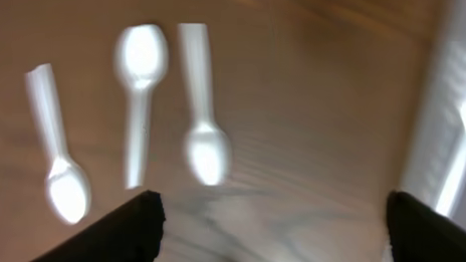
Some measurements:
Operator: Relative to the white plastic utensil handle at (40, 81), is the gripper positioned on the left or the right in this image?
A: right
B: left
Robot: A: right
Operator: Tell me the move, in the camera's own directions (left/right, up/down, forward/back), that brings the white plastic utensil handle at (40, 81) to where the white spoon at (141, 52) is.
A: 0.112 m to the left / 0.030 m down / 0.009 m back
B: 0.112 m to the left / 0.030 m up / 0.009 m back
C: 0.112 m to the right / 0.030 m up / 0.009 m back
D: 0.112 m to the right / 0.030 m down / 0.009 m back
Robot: C: 0.112 m to the right / 0.030 m up / 0.009 m back
